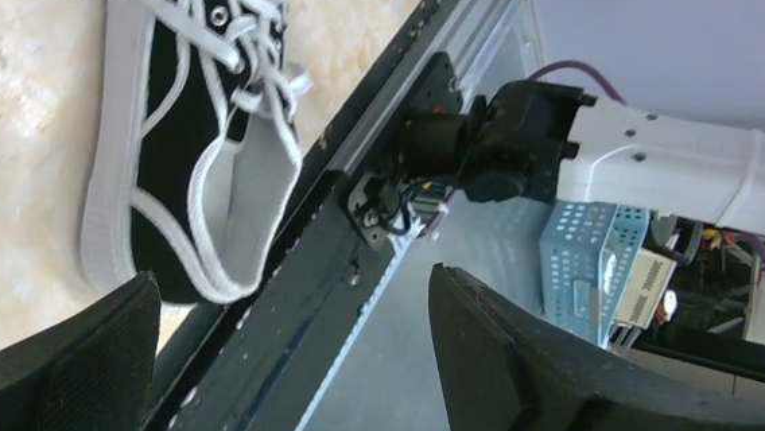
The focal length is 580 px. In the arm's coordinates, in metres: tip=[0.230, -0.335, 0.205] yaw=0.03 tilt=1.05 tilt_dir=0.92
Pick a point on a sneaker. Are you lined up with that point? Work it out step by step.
Sneaker: at (198, 146)
Going straight down, the gripper lands at: (3, 210)
Gap right in the picture ≈ 0.062 m
Gap up in the picture ≈ 0.030 m
Picture right, in the arm's axes = (cos(yaw), sin(yaw)) = (cos(0.03), sin(0.03)) = (1.000, 0.030)
Picture up, in the arm's axes = (-sin(yaw), cos(yaw)) = (-0.030, 1.000)
Move = gap right * picture right + gap up * picture up = 0.062 * (1.000, 0.030) + 0.030 * (-0.030, 1.000) = (0.061, 0.032) m
Target = tip + move = (0.230, -0.335) + (0.061, 0.032) = (0.291, -0.303) m
Distance to move = sqrt(0.061^2 + 0.032^2) = 0.069 m
Lined up (within 0.02 m)? 0.069 >= 0.02, so no
